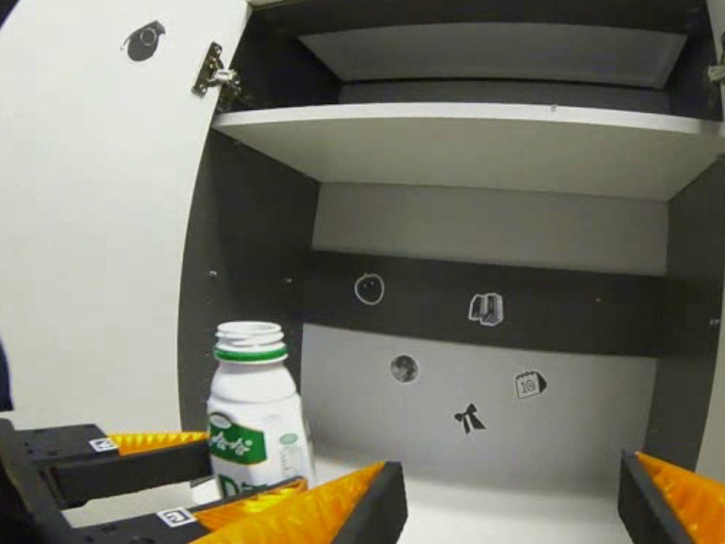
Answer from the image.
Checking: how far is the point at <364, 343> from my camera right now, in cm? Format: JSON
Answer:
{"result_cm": 64.1}
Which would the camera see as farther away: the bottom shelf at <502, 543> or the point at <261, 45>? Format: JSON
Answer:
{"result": "point at <261, 45>"}
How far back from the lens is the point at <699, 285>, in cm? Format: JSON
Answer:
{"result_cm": 34.4}
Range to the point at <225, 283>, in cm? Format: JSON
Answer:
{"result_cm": 51.3}
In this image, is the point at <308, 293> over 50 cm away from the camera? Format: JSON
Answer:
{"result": true}
